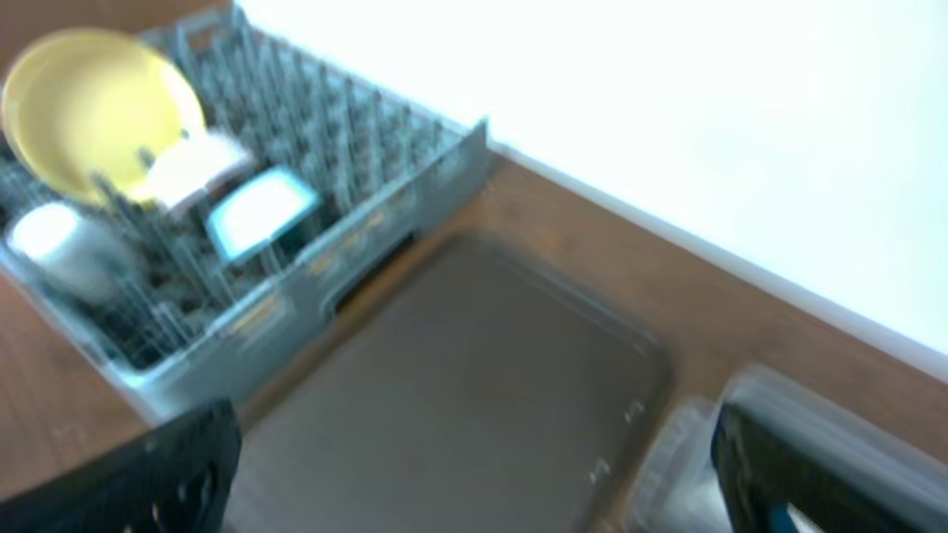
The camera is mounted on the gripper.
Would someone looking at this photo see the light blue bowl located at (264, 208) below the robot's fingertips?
no
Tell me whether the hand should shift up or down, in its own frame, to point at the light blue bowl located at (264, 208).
down
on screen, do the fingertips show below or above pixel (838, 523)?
above
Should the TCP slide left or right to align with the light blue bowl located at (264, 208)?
left
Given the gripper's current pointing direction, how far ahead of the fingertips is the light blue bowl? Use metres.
0.364
